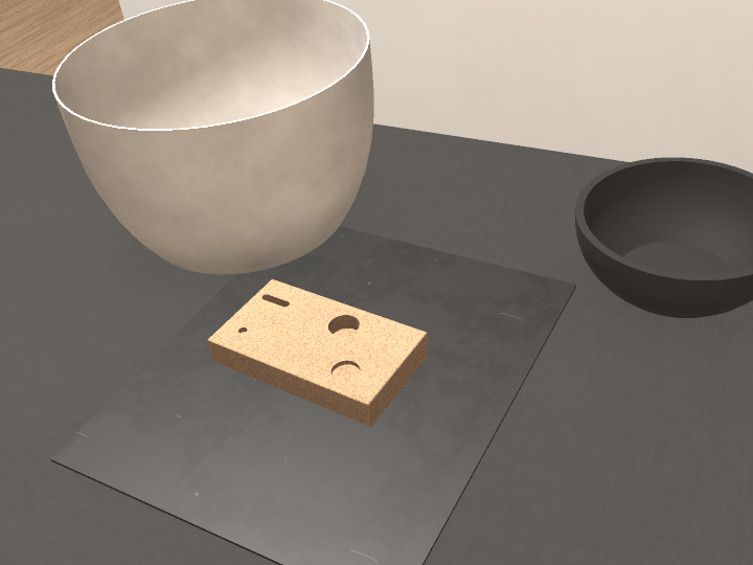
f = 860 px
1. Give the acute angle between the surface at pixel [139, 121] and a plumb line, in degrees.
14 deg
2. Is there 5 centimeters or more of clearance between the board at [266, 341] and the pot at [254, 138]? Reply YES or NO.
NO
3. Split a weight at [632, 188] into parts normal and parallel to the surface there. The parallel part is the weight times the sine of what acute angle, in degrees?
76 deg
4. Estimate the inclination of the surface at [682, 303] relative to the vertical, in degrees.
19 deg
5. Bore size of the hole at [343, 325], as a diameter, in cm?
2 centimeters
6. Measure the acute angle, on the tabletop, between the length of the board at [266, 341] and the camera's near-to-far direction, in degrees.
54 deg
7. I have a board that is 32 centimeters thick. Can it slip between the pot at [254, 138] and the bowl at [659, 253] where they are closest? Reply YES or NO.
NO
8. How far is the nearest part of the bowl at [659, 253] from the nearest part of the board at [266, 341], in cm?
10 centimeters
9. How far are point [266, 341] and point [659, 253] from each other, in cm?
26 centimeters
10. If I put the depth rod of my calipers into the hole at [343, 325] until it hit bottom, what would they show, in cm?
1 centimeter
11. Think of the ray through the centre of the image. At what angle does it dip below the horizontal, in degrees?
39 deg
